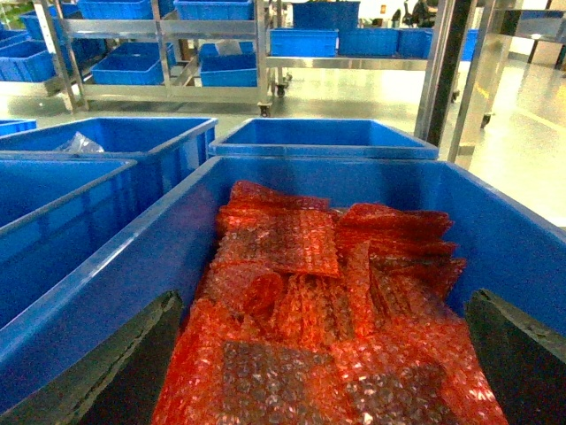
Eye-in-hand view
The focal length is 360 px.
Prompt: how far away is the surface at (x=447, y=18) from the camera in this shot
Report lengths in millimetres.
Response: ~672 mm

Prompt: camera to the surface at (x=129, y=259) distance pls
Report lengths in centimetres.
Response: ~25 cm

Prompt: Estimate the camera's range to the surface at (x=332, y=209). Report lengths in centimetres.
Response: ~50 cm

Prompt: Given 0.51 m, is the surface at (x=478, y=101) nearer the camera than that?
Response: no

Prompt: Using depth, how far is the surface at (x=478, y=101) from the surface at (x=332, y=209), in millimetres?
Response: ~464 mm

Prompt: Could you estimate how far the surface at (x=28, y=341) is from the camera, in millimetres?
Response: ~164 mm

